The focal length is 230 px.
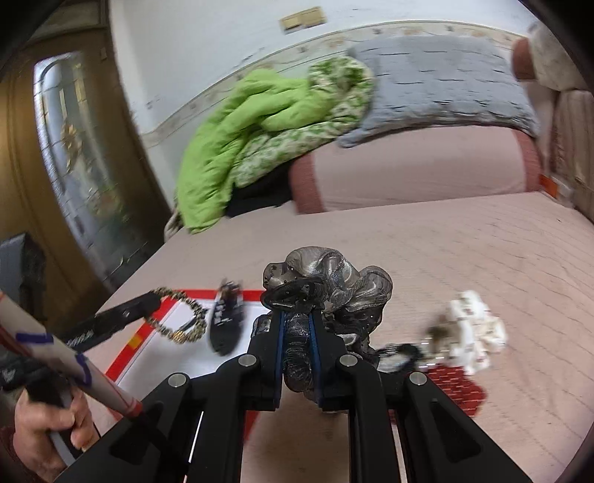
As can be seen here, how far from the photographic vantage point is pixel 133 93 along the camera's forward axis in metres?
0.83

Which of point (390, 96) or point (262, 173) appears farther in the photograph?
point (262, 173)

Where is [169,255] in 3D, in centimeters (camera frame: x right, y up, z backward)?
(-41.6, 0.5, -68.8)

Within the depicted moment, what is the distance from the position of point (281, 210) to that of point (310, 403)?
1.905 ft

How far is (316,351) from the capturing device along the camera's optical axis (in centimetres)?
8.3

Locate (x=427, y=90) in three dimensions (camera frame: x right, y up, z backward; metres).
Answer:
(0.355, 0.439, -0.401)

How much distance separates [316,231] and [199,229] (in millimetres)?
436

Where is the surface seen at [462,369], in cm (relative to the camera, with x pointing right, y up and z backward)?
(14.7, -9.8, -13.8)

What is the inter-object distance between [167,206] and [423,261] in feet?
4.27

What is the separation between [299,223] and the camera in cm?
59.0

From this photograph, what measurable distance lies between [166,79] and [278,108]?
2.698 feet

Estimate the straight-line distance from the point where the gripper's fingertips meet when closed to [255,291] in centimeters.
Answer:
21.7

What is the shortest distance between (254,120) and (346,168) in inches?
13.55

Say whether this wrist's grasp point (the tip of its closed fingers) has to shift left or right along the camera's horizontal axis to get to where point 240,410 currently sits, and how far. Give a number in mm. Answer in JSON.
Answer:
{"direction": "left", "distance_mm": 17}

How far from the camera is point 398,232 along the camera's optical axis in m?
0.41

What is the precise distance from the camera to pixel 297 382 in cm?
9.8

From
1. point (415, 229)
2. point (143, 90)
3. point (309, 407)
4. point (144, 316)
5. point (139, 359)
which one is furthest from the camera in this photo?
point (143, 90)

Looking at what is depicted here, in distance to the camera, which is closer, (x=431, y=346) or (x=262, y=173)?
(x=431, y=346)

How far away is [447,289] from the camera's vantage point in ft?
0.84

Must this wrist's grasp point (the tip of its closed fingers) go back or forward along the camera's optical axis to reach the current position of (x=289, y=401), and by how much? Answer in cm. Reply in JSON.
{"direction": "forward", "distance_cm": 7.3}

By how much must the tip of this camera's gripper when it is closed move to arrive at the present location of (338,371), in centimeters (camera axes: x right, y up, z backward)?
(1.5, -0.4, 5.8)

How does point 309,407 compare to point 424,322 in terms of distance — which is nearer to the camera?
point 309,407

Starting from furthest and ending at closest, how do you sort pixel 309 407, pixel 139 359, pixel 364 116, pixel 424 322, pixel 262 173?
pixel 262 173 > pixel 364 116 > pixel 139 359 > pixel 424 322 > pixel 309 407

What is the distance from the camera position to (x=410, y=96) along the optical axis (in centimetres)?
42.4

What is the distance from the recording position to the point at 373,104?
0.47 m

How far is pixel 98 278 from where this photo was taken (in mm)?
783

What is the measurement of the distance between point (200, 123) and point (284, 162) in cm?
62.0
